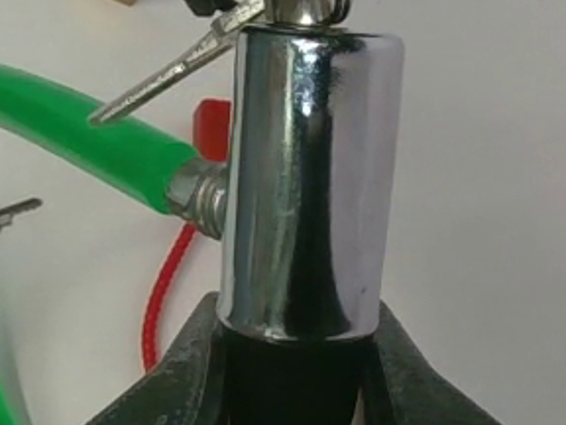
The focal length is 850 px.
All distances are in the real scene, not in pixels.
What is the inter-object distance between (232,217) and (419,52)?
1.172 ft

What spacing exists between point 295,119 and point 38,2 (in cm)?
30.9

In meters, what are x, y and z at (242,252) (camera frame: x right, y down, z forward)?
(-0.005, 0.005, 0.110)

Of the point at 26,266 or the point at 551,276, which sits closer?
the point at 26,266

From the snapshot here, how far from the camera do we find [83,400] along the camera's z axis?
312mm

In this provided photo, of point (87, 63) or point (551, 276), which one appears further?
point (551, 276)

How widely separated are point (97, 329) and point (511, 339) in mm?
189

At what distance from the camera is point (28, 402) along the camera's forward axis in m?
0.305

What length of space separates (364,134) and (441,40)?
37.2cm

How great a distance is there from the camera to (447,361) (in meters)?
0.373

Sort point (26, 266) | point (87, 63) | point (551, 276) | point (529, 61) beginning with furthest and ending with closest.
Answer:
point (529, 61)
point (551, 276)
point (87, 63)
point (26, 266)

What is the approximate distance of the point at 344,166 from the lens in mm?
105

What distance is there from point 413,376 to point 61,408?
0.759 feet

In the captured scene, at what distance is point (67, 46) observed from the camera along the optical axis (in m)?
0.375

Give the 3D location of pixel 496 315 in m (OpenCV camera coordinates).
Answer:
(0.100, 0.048, 0.393)

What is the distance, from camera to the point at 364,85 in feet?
0.339

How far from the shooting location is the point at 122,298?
0.334m

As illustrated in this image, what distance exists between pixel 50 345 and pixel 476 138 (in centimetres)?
23.9

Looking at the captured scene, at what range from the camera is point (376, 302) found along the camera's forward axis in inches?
4.50

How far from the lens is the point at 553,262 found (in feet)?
1.376

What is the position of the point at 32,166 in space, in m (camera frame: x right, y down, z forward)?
(-0.101, -0.019, 0.345)

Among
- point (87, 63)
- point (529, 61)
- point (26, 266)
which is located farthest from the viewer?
point (529, 61)
